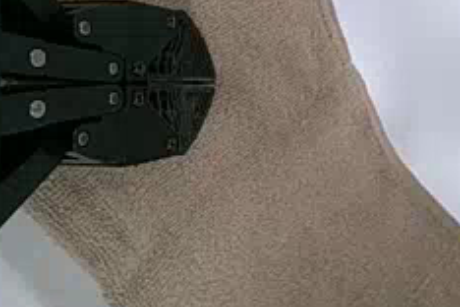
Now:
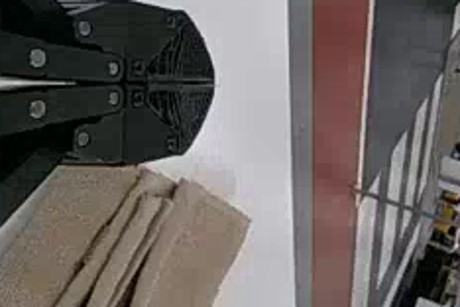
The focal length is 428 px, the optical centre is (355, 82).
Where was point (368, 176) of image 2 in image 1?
out of view
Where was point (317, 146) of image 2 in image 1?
out of view
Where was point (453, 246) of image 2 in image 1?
out of view
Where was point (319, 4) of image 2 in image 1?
out of view
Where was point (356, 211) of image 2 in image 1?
out of view
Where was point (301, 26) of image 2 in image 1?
out of view
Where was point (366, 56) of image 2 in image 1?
out of view
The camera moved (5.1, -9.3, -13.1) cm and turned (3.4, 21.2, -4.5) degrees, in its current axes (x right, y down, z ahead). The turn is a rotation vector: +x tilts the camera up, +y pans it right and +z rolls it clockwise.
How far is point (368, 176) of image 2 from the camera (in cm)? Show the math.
In image 1: out of view, so can't triangulate
Depth ≈ 405.3 cm
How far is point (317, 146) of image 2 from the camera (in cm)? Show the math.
In image 1: out of view, so can't triangulate
Depth ≈ 275.1 cm
